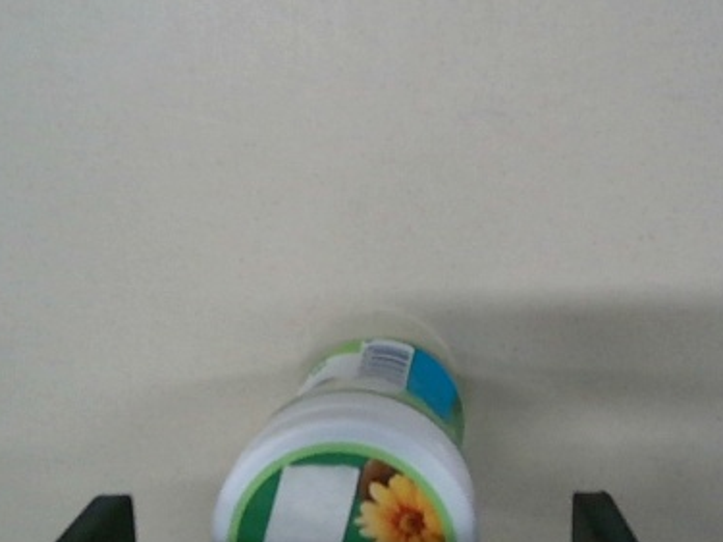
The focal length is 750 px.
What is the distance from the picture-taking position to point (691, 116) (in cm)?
21.3

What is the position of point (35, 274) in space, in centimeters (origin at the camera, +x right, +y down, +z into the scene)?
(-10.4, 0.1, 24.4)

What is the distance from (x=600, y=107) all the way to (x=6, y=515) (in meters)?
0.233

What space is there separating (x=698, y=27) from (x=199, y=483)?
0.210 meters

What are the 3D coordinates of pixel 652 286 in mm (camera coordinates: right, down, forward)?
(88, 5, 221)

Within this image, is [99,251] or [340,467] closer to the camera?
[340,467]

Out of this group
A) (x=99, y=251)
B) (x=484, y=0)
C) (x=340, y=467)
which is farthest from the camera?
(x=99, y=251)

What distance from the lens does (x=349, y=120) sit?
0.226m

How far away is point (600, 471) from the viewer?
0.230m

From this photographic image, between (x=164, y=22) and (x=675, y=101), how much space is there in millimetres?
156

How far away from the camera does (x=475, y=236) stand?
0.226 m

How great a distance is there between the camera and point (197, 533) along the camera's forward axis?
249 mm

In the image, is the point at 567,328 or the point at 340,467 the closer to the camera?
the point at 340,467

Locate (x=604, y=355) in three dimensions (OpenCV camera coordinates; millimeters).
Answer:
(75, 26, 226)

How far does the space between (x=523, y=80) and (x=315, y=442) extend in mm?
126

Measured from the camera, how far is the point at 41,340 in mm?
246

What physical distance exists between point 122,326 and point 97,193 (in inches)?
1.69

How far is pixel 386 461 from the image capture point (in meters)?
0.154

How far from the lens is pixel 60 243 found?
0.792 ft

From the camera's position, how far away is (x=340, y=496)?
0.156 m

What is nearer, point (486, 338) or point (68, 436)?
point (486, 338)

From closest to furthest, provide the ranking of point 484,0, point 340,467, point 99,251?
point 340,467
point 484,0
point 99,251
